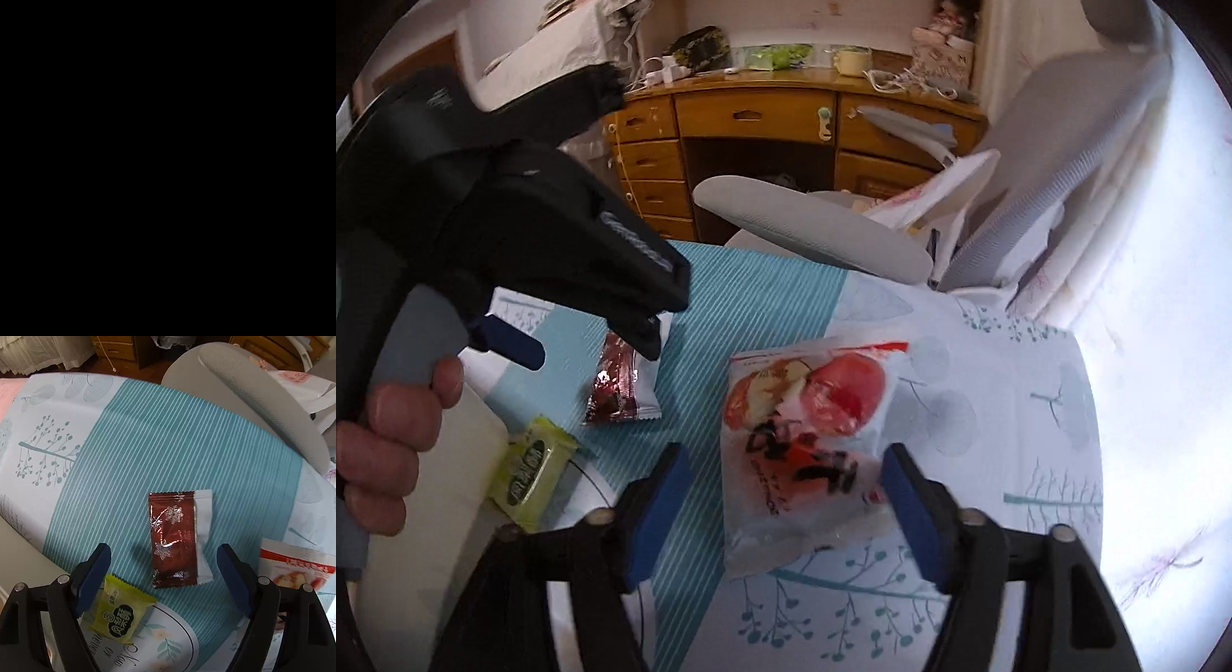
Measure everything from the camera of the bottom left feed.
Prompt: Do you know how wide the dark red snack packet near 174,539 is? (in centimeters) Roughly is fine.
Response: 5 centimeters

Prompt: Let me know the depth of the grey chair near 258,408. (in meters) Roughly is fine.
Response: 0.14 meters

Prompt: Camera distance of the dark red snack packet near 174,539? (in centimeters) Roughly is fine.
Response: 13 centimeters

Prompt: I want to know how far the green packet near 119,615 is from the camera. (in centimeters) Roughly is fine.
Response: 12 centimeters

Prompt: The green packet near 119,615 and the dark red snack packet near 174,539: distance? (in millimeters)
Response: 87 millimeters

